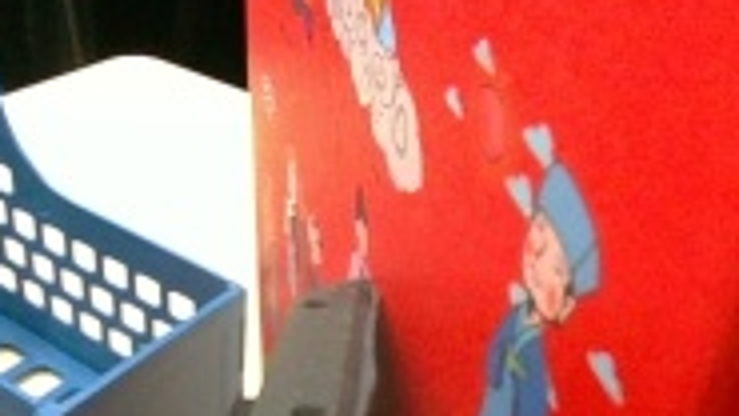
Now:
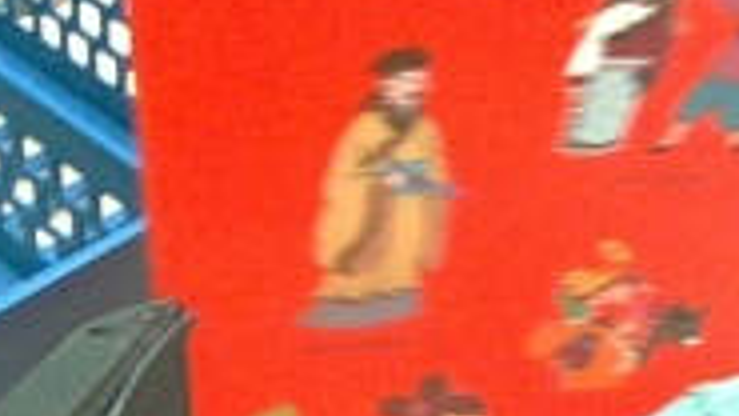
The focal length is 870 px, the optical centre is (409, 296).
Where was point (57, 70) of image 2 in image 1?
out of view
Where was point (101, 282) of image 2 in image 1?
out of view
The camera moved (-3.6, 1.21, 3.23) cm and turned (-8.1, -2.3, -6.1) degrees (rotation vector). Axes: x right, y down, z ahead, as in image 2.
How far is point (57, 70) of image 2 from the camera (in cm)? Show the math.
Same point in image 1: out of view, so can't triangulate
Estimated depth ≈ 37.7 cm
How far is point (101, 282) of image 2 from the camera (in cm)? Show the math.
Same point in image 1: out of view, so can't triangulate
Estimated depth ≈ 20.7 cm
